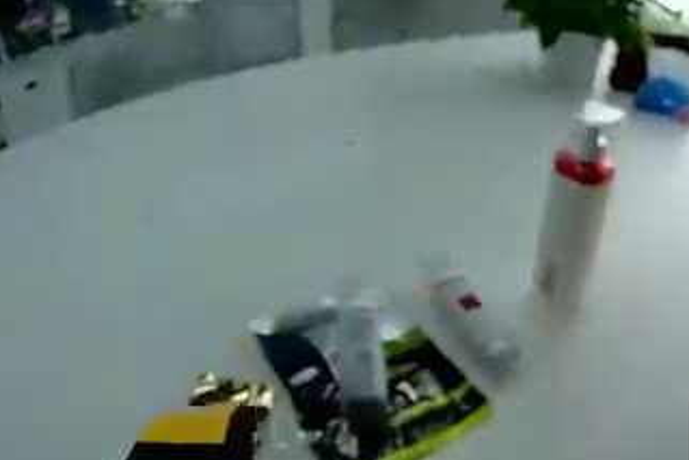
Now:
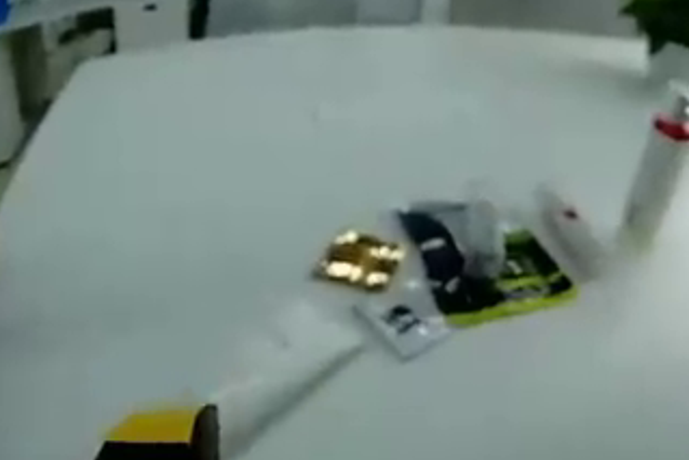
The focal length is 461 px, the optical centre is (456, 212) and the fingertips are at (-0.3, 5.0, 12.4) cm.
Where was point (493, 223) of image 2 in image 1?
[370, 344]
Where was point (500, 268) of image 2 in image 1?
[388, 404]
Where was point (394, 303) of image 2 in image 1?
out of view
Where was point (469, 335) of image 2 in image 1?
out of view
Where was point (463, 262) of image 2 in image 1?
[340, 401]
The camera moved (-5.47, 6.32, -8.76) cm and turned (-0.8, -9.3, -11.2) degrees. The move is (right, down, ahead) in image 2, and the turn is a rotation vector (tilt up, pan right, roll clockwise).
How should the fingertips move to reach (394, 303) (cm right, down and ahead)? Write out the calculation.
In image 1: out of view, so can't triangulate
Depth ~ 32.8 cm
Right of the camera ~ -4.5 cm
Down from the camera ~ 6.6 cm
From the fingertips = (right, down, depth) - fingertips = (-4.5, 6.6, 32.8) - (-0.3, 5.0, 12.4) = (-4.2, 1.6, 20.4) cm
Between the fingers? no
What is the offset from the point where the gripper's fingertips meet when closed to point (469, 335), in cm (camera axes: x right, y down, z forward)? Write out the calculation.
In image 1: out of view, so can't triangulate
Depth ~ 31.5 cm
Right of the camera ~ 0.9 cm
Down from the camera ~ 8.6 cm
From the fingertips = (right, down, depth) - fingertips = (0.9, 8.6, 31.5) - (-0.3, 5.0, 12.4) = (1.2, 3.6, 19.1) cm
Between the fingers? no
